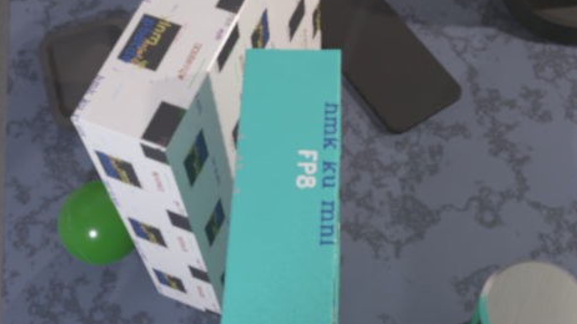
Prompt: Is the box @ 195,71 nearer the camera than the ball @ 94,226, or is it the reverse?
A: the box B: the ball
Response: A: the box

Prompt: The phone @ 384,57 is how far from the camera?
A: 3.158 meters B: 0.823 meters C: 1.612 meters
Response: B: 0.823 meters

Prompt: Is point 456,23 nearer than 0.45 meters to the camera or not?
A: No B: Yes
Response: A: No

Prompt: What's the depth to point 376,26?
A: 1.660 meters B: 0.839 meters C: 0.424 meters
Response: B: 0.839 meters

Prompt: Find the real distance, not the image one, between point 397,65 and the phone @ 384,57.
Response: 0.015 meters

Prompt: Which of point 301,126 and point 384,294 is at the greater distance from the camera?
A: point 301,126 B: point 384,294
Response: B: point 384,294

